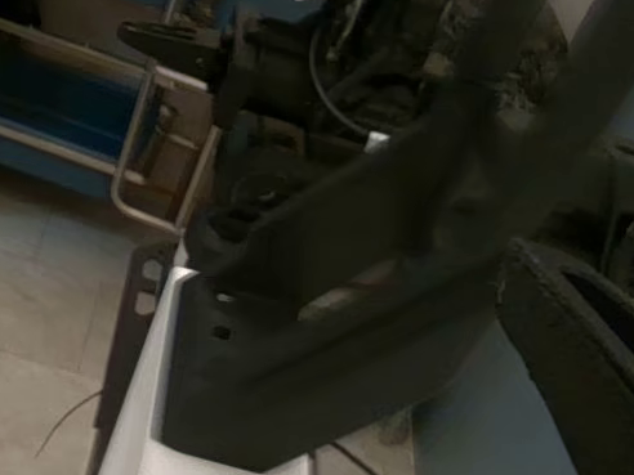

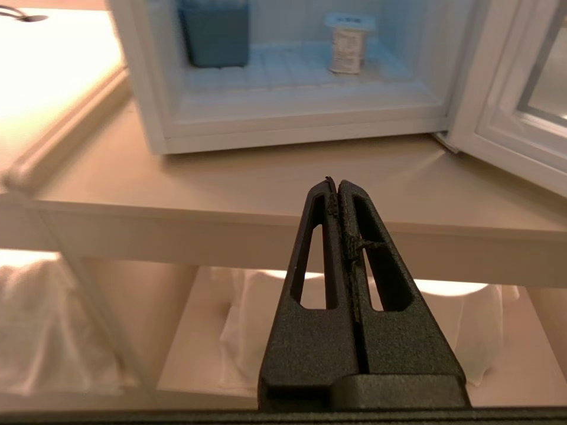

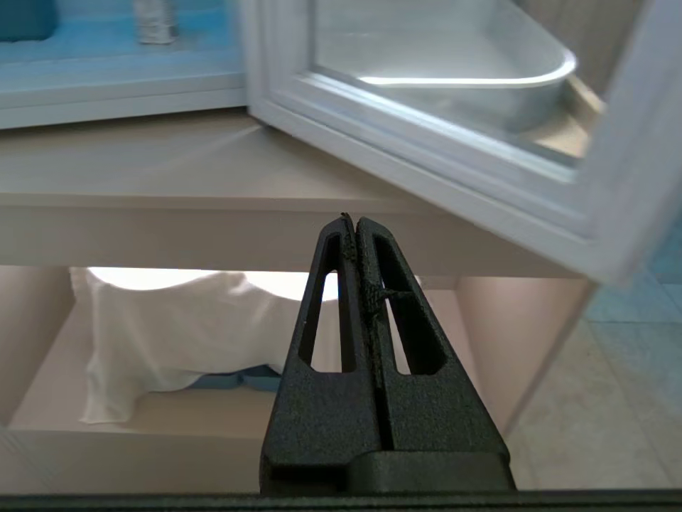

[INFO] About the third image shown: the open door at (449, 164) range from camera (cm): 35
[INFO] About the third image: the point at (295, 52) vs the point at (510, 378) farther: point at (510, 378)
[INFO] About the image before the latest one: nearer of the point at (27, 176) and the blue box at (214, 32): point at (27, 176)
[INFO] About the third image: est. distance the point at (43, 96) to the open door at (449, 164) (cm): 40
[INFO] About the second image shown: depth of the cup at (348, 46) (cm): 48
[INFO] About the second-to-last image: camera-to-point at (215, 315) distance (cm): 86
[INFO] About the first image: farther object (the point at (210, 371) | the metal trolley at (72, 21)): metal trolley at (72, 21)
